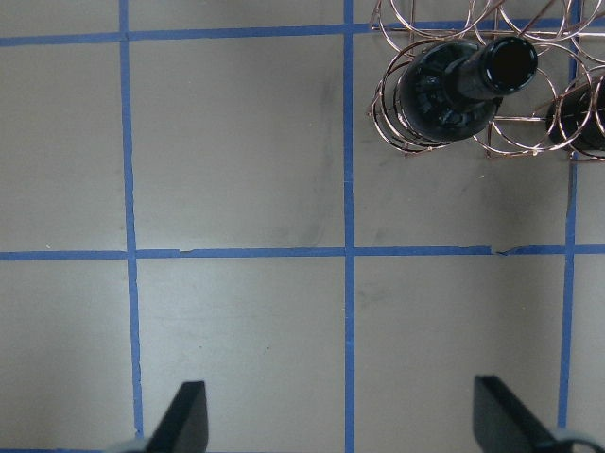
what depth is the spot at (166, 341) at
a: 1061 millimeters
b: 497 millimeters
c: 2264 millimeters
d: 233 millimeters
=> b
camera to the spot at (432, 322) longer than camera to the spot at (588, 88)?
a: No
b: Yes
=> b
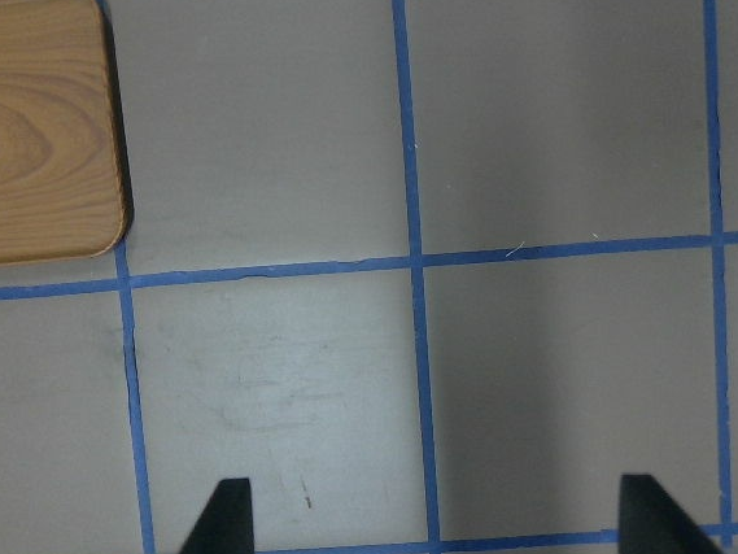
what depth is the spot at (621, 82) at
a: 466 millimeters
b: 101 millimeters
c: 47 millimeters
d: 217 millimeters
=> a
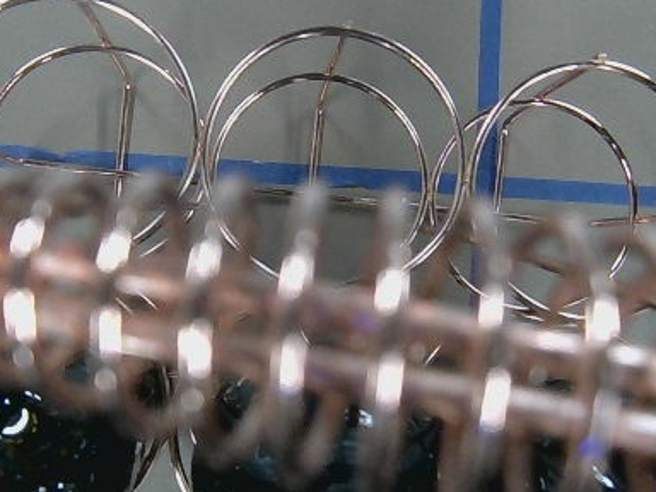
what depth is the spot at (641, 460) at
a: 39 millimeters
b: 110 millimeters
c: 66 millimeters
d: 183 millimeters
=> d
